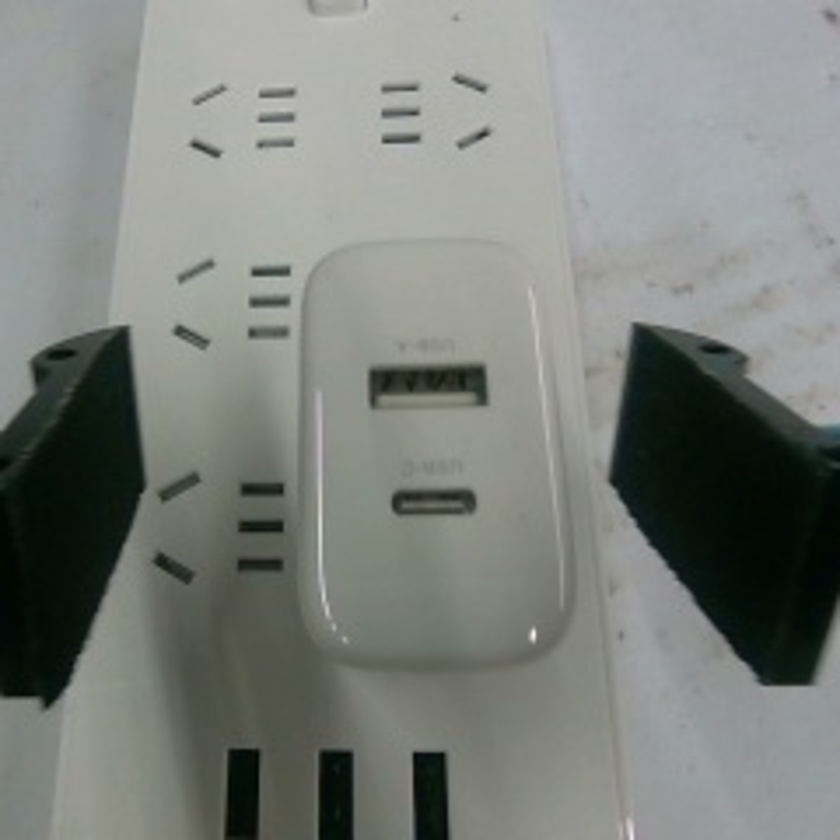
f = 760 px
Measured across, the charger comes to 4.1 cm.
The depth of the power strip is 15.2 cm.
The longest side of the charger is approximately 7.4 cm.
The Euclidean distance from the power strip @ (348, 141) to the charger @ (435, 456) measures 6.9 cm.
